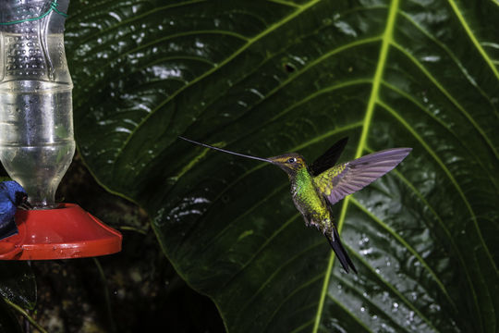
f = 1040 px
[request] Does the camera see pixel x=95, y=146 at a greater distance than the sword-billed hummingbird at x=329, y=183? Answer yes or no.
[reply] Yes.
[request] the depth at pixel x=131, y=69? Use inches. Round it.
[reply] 45in.
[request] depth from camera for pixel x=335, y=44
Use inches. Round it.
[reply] 44in.
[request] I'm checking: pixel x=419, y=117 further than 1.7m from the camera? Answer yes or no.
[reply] No.
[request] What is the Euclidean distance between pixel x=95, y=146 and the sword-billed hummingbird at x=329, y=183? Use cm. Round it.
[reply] 29cm.
